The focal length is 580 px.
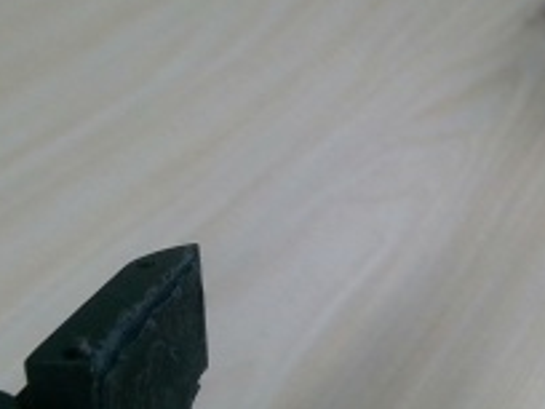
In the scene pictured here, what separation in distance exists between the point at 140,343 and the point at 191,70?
0.22 m

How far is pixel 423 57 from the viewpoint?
287 mm

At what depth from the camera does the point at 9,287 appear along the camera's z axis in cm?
22.0

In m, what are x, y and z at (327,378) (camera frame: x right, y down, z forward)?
(0.019, 0.060, 0.196)

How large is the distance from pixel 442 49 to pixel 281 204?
0.412ft

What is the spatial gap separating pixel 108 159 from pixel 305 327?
11.0 centimetres

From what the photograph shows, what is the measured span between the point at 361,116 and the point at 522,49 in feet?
0.33

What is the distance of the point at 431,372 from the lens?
195 millimetres

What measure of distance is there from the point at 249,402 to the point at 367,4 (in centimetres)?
21.6

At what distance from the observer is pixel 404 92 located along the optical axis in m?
0.27

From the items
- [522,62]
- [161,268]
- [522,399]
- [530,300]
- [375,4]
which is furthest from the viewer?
[375,4]

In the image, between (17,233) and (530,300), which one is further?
(17,233)

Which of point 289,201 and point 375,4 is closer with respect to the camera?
point 289,201

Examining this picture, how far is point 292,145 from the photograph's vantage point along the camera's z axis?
0.26 metres

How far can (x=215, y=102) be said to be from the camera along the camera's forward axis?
0.885 feet

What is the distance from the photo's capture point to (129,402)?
7.3 cm

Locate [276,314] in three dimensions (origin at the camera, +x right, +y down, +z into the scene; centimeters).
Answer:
(0.2, 4.0, 21.0)

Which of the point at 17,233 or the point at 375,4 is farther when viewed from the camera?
the point at 375,4

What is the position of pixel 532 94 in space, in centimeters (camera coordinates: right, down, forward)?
(12.8, -5.4, 27.2)

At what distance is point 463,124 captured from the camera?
261 mm

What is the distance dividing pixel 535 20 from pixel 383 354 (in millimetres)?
214

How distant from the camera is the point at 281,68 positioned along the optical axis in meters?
0.28

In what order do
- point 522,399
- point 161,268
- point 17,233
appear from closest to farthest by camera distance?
point 161,268
point 522,399
point 17,233
